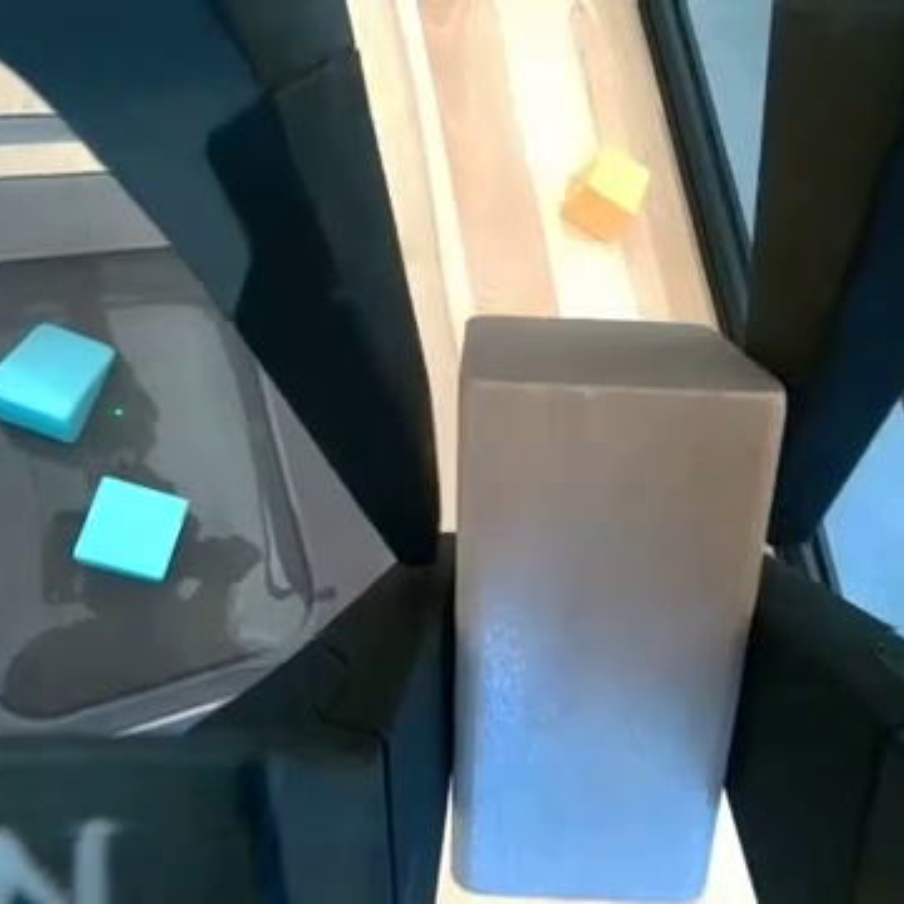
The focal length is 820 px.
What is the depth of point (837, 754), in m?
0.06
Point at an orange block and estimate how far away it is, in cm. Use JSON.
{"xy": [603, 199], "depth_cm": 41.8}
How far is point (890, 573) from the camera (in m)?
1.65
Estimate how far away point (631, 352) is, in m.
0.09
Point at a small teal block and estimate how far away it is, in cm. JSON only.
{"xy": [41, 387], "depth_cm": 28.4}
